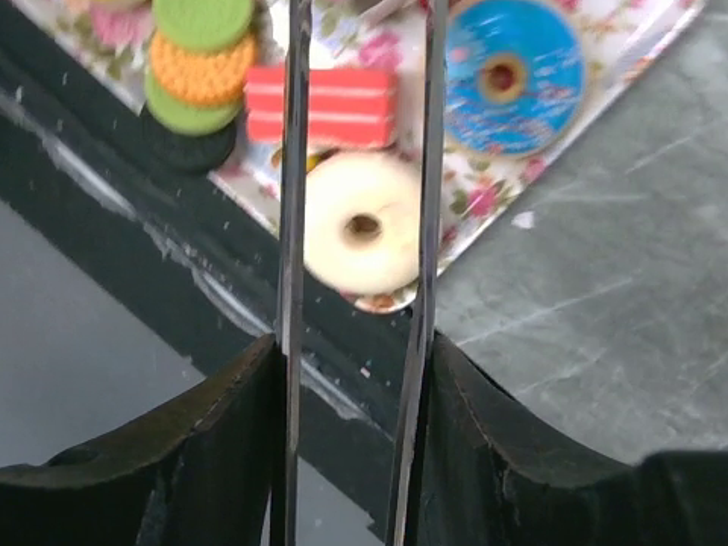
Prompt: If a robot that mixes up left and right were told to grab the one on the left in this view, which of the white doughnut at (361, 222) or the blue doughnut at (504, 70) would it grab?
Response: The blue doughnut

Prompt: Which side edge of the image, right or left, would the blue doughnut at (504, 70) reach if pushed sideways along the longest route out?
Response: Left

